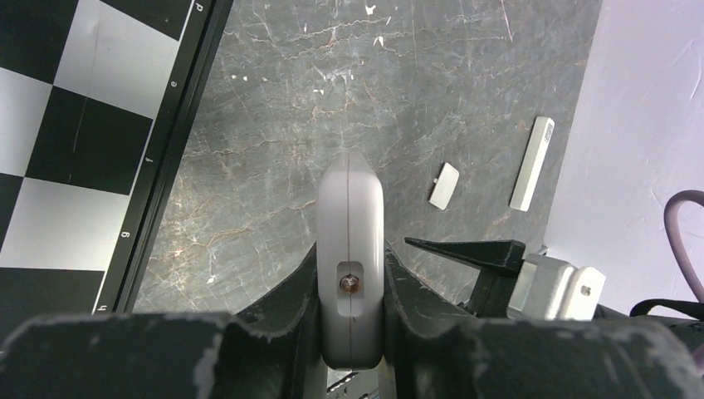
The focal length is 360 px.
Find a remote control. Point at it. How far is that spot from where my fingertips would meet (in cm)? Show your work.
Where the fingertips would meet: pixel (353, 245), depth ≈ 14.9 cm
Remote control: pixel (531, 165), depth ≈ 56.0 cm
Ahead = object depth − fingertip depth = 56.0 − 14.9 = 41.1 cm
Right of the fingertips ≈ 27.5 cm
Down from the fingertips ≈ -7.4 cm
Total distance = √(ahead² + right² + down²) = √(41.1² + 27.5² + (-7.4)²) = 50.0 cm
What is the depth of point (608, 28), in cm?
66.9
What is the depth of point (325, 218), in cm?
8.6
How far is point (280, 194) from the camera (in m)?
0.26
